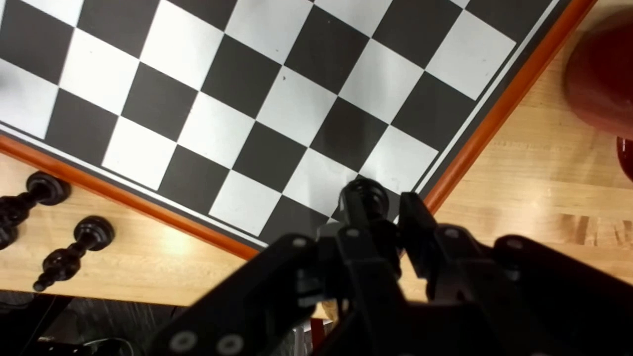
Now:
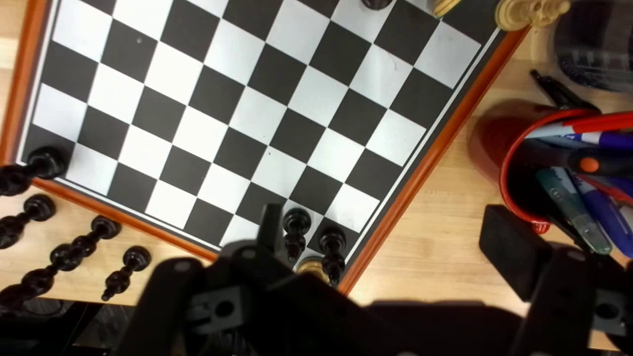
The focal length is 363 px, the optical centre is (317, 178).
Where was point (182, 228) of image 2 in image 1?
[156, 189]
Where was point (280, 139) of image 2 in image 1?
[300, 56]
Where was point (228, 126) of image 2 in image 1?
[224, 33]
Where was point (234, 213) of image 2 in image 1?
[231, 168]
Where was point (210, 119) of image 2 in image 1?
[196, 21]
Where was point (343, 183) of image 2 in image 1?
[388, 124]
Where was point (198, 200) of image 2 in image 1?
[178, 147]
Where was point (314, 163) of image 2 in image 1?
[348, 94]
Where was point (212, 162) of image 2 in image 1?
[200, 90]
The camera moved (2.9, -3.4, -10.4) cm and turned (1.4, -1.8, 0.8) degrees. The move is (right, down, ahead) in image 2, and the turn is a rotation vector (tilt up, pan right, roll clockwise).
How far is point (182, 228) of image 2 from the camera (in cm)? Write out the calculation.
Match in image 1: (156, 189)
Lens distortion: small
With the camera's turn undone = (156, 189) rotated by (-1.4, 1.8, -0.8) degrees = (170, 200)
Parallax in y = 200 - 228 = -28 px
Pixels from centre = 200 - 178 = 22 px
Depth = (focal length * move down - pixels from centre * move ahead) / parallax = (363 * (-3.4) - 22 * (-10.4)) / (-28) = (-1234.2 - (-228.8)) / (-28) = -1005.4 / (-28) = 35.9 cm
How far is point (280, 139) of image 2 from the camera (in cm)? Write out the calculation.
Match in image 1: (300, 56)
Lens distortion: small
With the camera's turn undone = (300, 56) rotated by (-1.4, 1.8, -0.8) degrees = (310, 66)
Parallax in y = 66 - 139 = -73 px
Pixels from centre = 66 - 178 = -112 px
Depth = (focal length * move down - pixels from centre * move ahead) / parallax = (363 * (-3.4) - (-112) * (-10.4)) / (-73) = (-1234.2 - 1164.8) / (-73) = -2399 / (-73) = 32.9 cm
